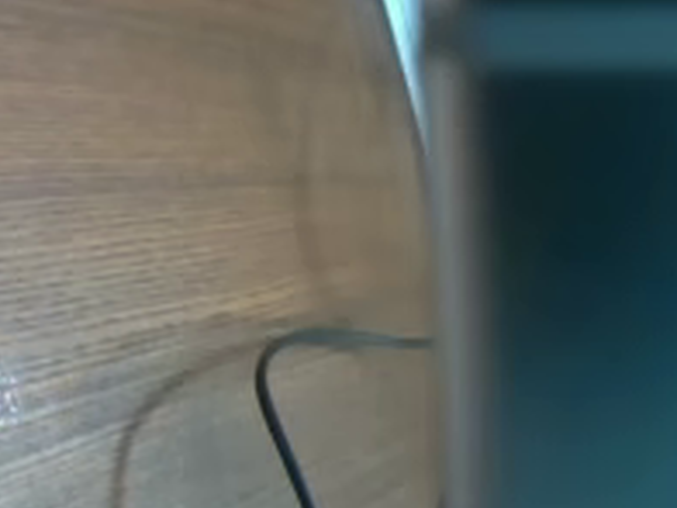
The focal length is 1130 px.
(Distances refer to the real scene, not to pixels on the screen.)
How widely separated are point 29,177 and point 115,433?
7.7cm

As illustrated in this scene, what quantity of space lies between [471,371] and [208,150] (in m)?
0.392

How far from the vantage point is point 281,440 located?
16.64 inches

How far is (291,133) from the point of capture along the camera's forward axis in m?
0.495

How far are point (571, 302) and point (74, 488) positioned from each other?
0.297 metres

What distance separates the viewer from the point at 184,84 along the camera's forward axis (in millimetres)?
437

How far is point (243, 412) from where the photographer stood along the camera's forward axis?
16.02 inches

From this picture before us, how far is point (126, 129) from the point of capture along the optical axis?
1.317 ft

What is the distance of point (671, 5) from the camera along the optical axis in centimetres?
4.9

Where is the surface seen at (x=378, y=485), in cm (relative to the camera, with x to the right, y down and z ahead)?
(1.7, 9.7, 47.3)

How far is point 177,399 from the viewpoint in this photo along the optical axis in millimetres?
380

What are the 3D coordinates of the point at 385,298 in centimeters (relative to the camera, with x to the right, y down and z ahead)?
(2.3, 2.1, 52.8)

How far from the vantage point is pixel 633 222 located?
0.166 feet

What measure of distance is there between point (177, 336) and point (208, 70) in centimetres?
11.4

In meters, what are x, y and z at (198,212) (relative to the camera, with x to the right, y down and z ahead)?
(-0.046, -0.013, 0.421)

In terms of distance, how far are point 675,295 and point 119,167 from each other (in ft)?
1.153

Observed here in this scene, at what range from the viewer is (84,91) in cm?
38.8
